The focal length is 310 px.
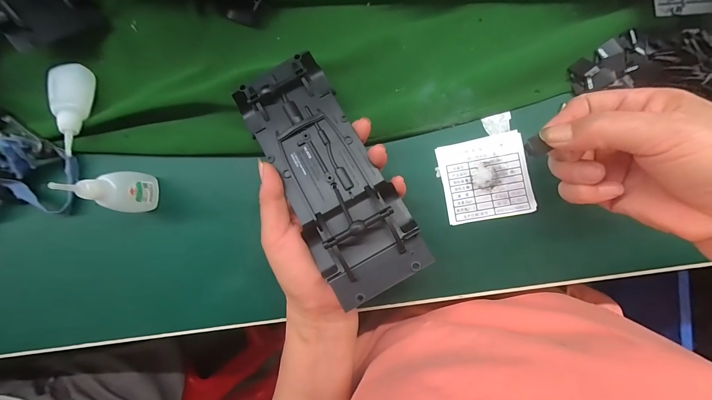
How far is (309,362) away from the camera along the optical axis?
0.239 metres

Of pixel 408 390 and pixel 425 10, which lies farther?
pixel 425 10

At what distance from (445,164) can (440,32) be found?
11.4cm

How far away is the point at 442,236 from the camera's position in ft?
0.864

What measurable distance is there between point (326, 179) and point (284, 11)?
171 millimetres

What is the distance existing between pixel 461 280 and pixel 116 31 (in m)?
0.397

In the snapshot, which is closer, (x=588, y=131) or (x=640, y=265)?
(x=588, y=131)

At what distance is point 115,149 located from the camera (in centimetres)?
28.6

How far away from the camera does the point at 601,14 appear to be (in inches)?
9.89

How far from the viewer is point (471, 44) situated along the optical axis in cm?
26.0

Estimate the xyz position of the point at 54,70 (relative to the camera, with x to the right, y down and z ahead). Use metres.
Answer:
(-0.271, -0.116, 0.276)

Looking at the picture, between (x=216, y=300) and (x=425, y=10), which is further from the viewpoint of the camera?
(x=216, y=300)

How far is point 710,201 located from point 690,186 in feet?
0.040

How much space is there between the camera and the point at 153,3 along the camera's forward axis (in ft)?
0.932

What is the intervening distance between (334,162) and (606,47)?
0.783 feet

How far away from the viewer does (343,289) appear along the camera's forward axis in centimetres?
21.2

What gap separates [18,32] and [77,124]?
0.271 feet

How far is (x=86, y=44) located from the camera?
28.1 centimetres

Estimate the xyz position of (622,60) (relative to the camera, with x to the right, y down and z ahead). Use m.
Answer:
(0.211, -0.111, 0.243)

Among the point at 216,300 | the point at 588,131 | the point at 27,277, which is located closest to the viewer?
the point at 588,131

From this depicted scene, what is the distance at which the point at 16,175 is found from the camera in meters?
0.287

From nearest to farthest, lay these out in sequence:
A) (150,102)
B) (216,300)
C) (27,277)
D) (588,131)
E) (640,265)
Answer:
(588,131) < (640,265) < (150,102) < (27,277) < (216,300)

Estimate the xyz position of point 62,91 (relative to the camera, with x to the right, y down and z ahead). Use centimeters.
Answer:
(-26.2, -9.7, 27.3)
